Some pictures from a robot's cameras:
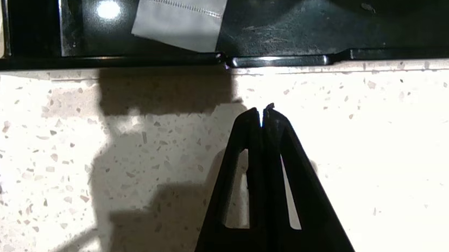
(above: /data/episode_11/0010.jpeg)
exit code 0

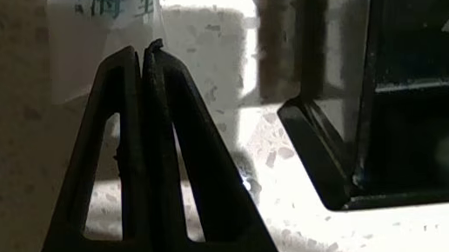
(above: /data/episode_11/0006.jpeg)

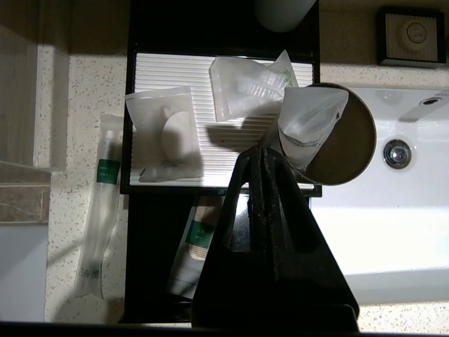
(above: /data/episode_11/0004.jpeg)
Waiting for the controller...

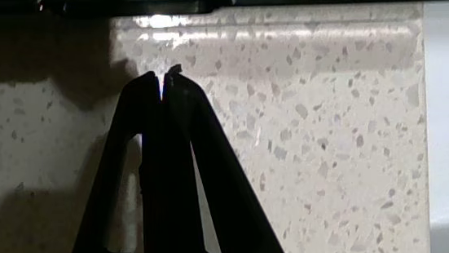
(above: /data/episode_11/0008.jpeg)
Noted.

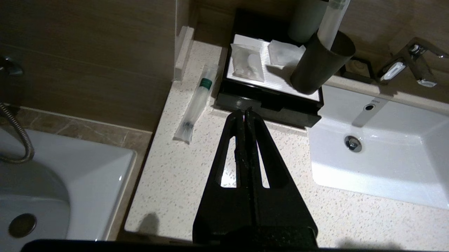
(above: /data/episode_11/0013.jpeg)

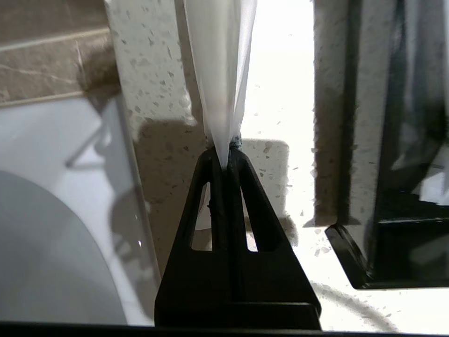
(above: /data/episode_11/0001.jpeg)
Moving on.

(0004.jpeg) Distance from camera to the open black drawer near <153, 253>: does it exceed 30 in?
no
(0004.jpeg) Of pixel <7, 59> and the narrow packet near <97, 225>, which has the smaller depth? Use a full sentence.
Comparing how far pixel <7, 59> and the narrow packet near <97, 225> are from the camera, the nearer is pixel <7, 59>.
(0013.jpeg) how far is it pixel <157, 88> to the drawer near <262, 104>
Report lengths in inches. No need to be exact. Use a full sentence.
The Euclidean distance from pixel <157, 88> to the drawer near <262, 104> measures 10 in.
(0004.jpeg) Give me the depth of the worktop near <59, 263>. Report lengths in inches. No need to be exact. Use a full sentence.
The worktop near <59, 263> lies at roughly 15 in from the camera.
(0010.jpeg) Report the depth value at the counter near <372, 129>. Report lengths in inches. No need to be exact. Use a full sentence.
The counter near <372, 129> appears at a camera distance of 7 in.
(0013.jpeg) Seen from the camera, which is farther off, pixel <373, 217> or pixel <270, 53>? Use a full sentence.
When pixel <373, 217> and pixel <270, 53> are compared by camera distance, the farther is pixel <270, 53>.
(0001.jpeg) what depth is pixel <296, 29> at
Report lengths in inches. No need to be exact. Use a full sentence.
Relative to the camera, pixel <296, 29> sits at a depth of 6 in.
